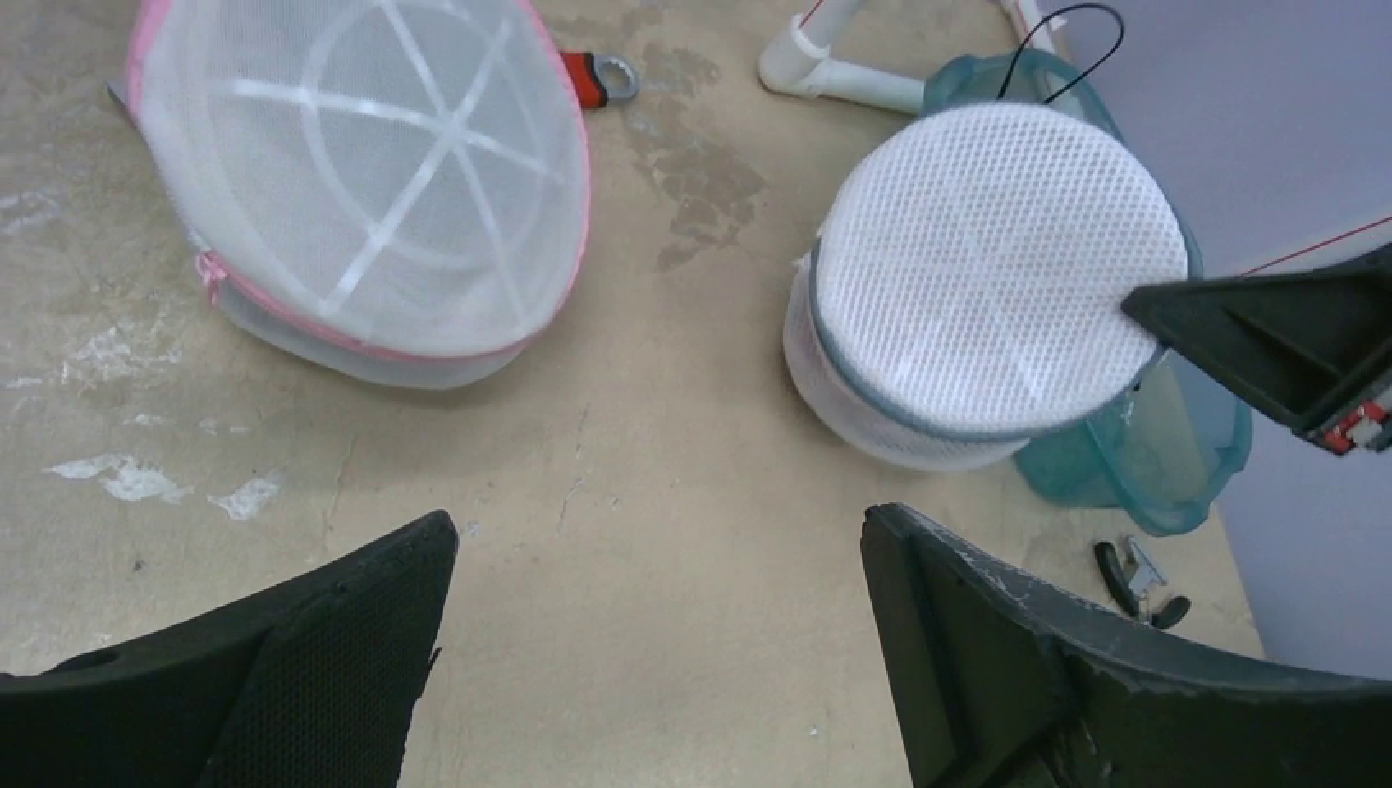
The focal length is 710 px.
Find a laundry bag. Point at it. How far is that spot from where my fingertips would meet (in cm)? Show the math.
Where the fingertips would meet: at (669, 520), depth: about 14.8 cm
Laundry bag: at (360, 123), depth: about 21.4 cm
Forward = object depth - fingertip depth = 21.4 - 14.8 = 6.6 cm
Right of the fingertips: about -9.8 cm
Down from the fingertips: about -11.0 cm
Straight-line distance = sqrt(forward^2 + right^2 + down^2) = sqrt(6.6^2 + (-9.8)^2 + (-11.0)^2) = 16.1 cm
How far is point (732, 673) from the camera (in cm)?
36.3
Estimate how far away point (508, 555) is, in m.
0.321
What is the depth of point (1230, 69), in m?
0.682
